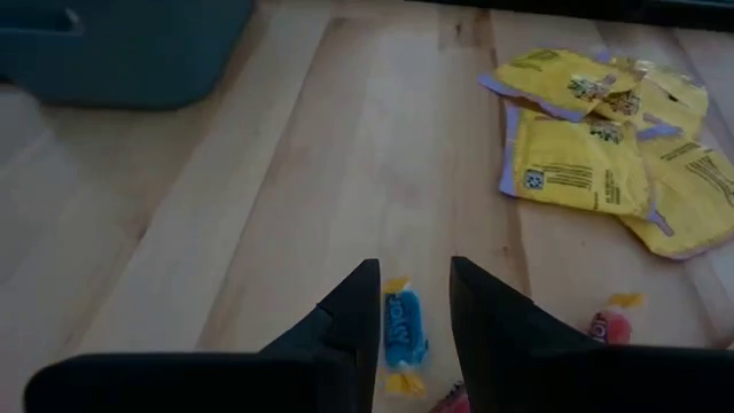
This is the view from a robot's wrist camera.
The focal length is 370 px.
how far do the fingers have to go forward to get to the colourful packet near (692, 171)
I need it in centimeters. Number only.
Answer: 10.2
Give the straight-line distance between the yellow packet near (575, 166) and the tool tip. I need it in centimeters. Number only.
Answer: 14.3
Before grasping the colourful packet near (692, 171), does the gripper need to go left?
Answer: No
